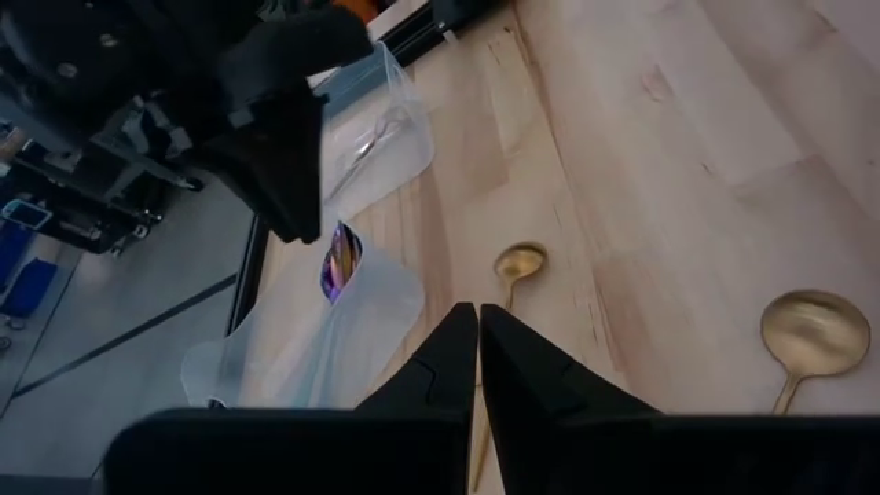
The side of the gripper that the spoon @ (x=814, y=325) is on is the right.
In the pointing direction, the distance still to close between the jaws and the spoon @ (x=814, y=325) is 8 cm.
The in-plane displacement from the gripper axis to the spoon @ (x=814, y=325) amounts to 16 cm right and 5 cm down.
